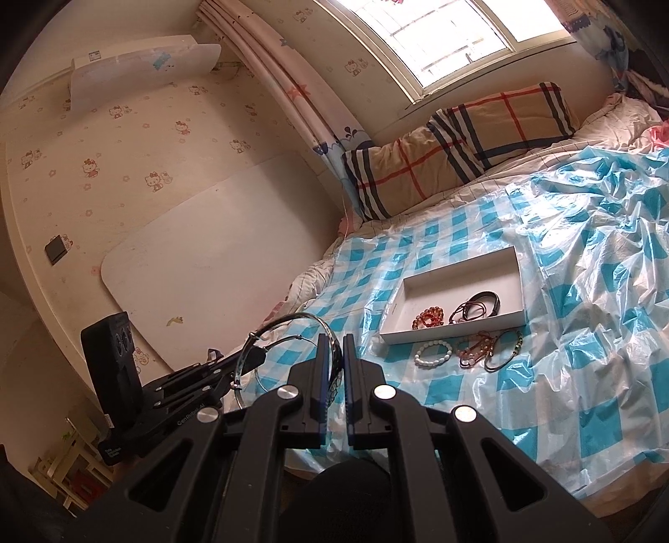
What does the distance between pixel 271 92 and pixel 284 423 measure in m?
1.513

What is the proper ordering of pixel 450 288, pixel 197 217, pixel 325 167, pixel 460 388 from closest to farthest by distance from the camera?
pixel 460 388 < pixel 450 288 < pixel 197 217 < pixel 325 167

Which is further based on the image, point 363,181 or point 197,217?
point 363,181

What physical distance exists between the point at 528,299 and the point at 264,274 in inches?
40.09

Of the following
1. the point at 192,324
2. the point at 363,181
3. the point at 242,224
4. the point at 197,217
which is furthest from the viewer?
the point at 363,181

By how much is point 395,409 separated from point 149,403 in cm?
19.9

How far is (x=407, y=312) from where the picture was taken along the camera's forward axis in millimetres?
572

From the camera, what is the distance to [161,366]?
71.9 cm

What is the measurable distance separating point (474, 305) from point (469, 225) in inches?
15.40

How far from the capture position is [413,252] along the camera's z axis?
84.0 centimetres

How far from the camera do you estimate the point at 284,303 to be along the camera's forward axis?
0.928 meters

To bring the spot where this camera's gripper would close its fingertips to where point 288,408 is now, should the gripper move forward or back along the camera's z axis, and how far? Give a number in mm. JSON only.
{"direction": "back", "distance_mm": 55}

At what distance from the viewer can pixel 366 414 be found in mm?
75

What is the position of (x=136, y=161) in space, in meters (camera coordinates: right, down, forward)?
(-0.883, -0.528, 0.788)

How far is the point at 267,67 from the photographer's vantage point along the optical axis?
3.376 ft

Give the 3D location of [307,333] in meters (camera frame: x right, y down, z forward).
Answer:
(-0.085, 0.159, 0.754)

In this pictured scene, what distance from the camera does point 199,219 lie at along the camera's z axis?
0.967 metres

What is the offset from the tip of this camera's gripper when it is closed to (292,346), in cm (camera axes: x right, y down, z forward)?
(-12.5, 15.2, 58.6)

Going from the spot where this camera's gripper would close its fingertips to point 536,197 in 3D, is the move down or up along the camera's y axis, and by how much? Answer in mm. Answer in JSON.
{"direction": "up", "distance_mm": 283}

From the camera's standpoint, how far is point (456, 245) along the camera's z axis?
2.197 ft

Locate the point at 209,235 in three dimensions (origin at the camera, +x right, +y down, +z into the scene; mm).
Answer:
(-535, -190, 986)

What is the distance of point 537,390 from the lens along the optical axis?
0.710 ft

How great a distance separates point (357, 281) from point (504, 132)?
0.900 metres

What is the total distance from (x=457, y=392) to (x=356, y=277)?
65.0cm

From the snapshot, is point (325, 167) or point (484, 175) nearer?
point (484, 175)

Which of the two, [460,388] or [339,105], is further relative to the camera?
[339,105]

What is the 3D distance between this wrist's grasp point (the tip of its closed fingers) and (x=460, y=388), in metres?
0.275
